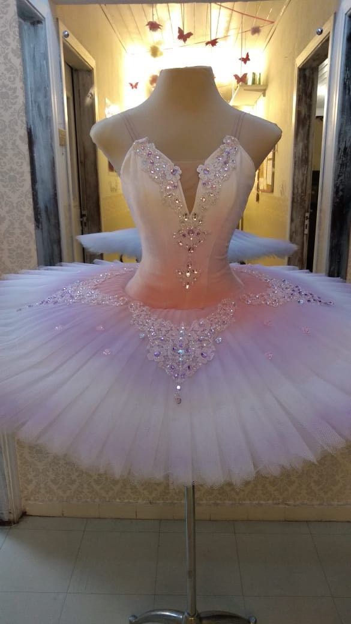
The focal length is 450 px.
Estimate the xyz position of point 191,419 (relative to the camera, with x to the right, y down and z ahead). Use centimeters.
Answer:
(3, 17, 74)

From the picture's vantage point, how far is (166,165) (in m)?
1.00

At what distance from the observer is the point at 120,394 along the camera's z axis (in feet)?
2.55

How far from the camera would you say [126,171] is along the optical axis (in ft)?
3.40

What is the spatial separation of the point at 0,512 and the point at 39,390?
1.07 metres

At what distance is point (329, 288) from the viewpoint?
1.24 m

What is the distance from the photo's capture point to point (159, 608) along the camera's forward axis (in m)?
1.28

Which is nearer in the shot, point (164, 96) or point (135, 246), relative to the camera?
point (164, 96)

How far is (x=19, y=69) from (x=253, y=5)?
2.35 ft

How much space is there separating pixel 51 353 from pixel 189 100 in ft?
2.17

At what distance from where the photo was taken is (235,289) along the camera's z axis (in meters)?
1.07

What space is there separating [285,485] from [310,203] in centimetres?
97

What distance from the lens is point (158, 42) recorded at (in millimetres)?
1351

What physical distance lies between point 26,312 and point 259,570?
43.1 inches

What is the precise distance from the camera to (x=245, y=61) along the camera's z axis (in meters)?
1.36

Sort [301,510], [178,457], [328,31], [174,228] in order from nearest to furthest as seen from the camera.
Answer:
[178,457], [174,228], [328,31], [301,510]

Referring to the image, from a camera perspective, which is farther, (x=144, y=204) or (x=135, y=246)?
(x=135, y=246)

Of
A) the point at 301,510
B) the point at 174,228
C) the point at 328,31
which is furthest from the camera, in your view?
the point at 301,510

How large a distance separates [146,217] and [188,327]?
0.28 metres

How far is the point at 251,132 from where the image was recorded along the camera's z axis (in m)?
1.06

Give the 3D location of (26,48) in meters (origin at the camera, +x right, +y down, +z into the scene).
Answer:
(-0.43, -0.76, 1.32)

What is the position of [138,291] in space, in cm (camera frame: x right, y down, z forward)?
(-9, -5, 107)

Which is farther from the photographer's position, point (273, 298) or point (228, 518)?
point (228, 518)
